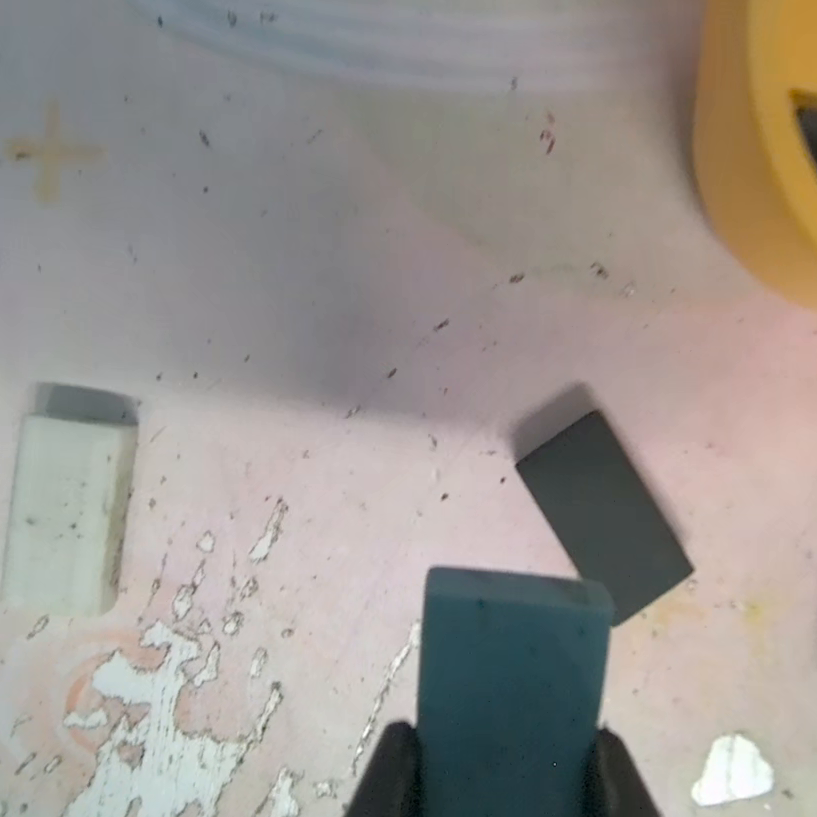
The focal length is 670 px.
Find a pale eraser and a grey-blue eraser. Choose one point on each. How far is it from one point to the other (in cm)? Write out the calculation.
Pale eraser: at (78, 458), depth ≈ 16.2 cm
Grey-blue eraser: at (511, 628), depth ≈ 8.3 cm
Gap in the image plane ≈ 10.2 cm
Depth gap = 16.2 − 8.3 = 7.9 cm
Total distance = √(gap in the image plane² + depth gap²) = √(10.2² + 7.9²) = 12.9 cm
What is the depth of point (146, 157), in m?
0.171
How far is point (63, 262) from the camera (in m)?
0.171
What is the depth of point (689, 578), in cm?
17.3
